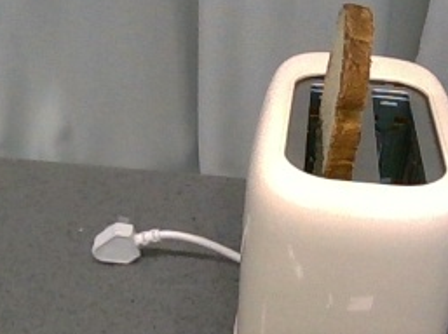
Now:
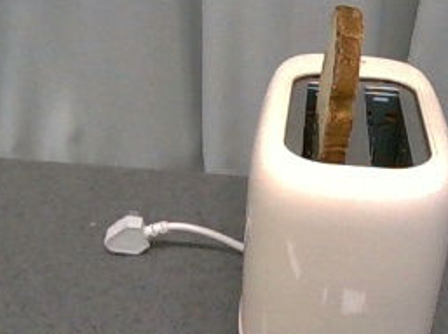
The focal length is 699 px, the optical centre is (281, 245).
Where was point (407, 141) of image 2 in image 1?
[418, 151]
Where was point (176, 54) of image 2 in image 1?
[171, 49]
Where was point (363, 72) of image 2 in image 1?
[372, 75]
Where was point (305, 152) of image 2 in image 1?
[308, 161]
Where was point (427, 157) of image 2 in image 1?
[441, 172]
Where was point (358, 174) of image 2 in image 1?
[365, 191]
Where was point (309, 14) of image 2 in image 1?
[313, 9]
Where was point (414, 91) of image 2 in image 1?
[425, 95]
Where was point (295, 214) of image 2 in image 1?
[296, 234]
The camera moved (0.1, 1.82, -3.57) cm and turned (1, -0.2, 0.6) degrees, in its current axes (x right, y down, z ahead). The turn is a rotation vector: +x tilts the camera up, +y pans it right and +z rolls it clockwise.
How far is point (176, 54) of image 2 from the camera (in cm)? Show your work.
In image 1: (171, 49)
Lens distortion: small
With the camera's turn undone = (171, 49) rotated by (-1, 0.2, -0.6) degrees = (172, 63)
Shift in y = 63 - 54 = 9 px, too small to triangulate
Estimated depth ≈ 67.9 cm
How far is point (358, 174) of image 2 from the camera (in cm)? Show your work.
In image 1: (365, 191)
Lens distortion: small
With the camera's turn undone = (365, 191) rotated by (-1, 0.2, -0.6) degrees = (367, 202)
Shift in y = 202 - 174 = 28 px
Pixels from centre = 202 - 245 = -43 px
Depth = (focal length · move down - pixels from centre · move ahead) / shift = (699 · 1.82 - (-43) · (-3.57)) / 28 = (1272.18 - 153.51) / 28 = 1118.67 / 28 = 40.0 cm
